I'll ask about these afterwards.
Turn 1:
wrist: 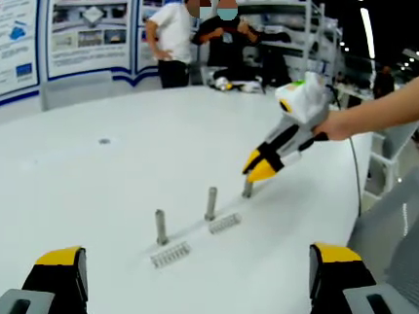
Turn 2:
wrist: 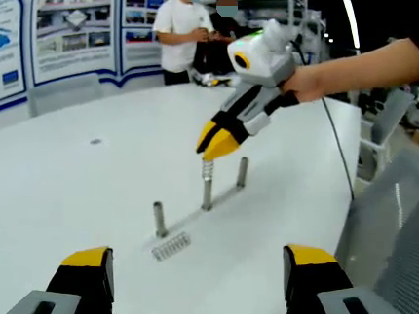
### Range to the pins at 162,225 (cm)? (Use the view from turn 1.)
About 24.9 cm

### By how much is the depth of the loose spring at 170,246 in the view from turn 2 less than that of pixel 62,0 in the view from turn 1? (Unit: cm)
93.1 cm

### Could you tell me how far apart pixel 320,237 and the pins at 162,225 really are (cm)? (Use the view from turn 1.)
About 25.2 cm

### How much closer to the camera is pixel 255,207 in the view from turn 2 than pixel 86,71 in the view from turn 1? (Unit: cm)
141.4 cm

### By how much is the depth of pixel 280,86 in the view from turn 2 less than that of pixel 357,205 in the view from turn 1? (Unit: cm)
10.2 cm

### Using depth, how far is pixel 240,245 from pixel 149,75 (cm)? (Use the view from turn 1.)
About 245.2 cm

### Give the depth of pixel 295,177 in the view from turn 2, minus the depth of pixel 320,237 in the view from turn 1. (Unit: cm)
13.2 cm

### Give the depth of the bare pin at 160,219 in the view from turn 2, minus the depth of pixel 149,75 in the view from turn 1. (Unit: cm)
-206.0 cm

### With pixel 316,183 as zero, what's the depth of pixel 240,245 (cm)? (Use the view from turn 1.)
About -15.5 cm

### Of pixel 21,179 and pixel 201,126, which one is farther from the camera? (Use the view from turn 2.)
Pixel 201,126

